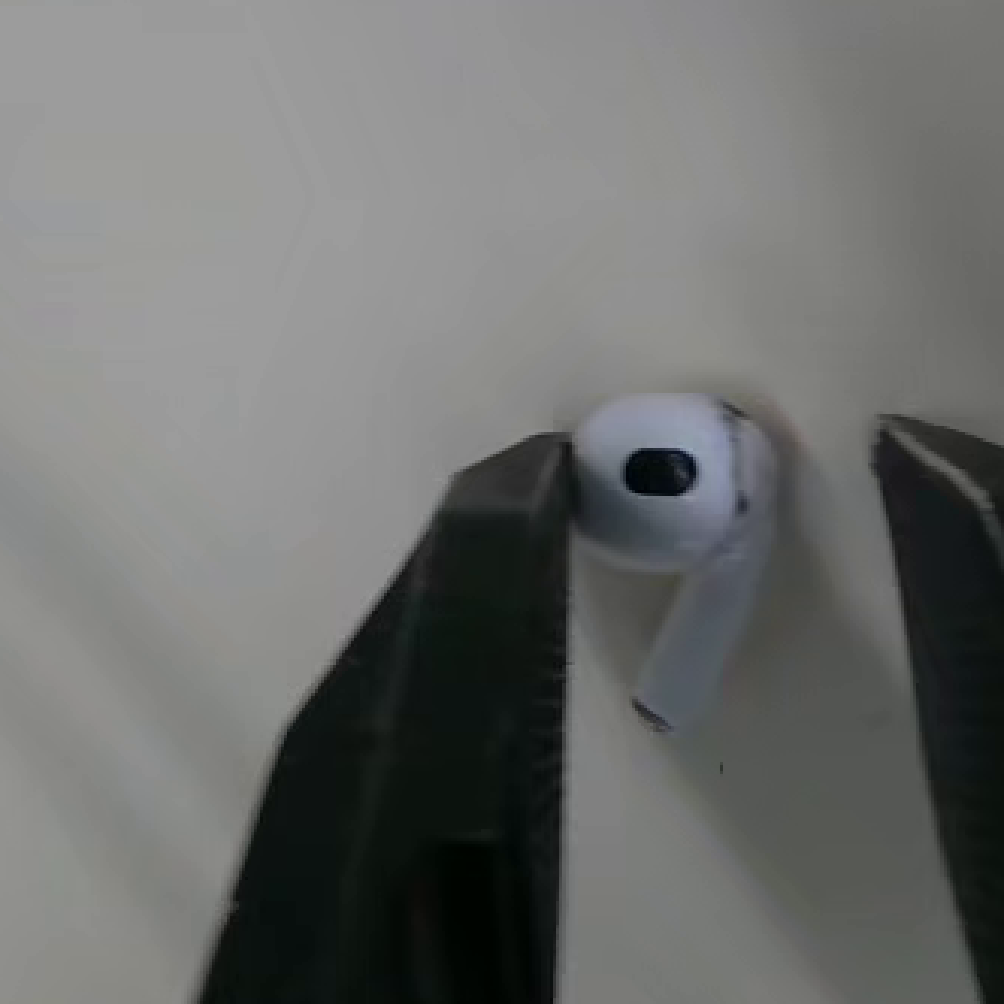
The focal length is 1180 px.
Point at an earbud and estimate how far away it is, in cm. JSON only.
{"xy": [675, 467], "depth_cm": 10.0}
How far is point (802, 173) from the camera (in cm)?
9.7
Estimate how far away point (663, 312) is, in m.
0.102
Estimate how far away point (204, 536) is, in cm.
11.7
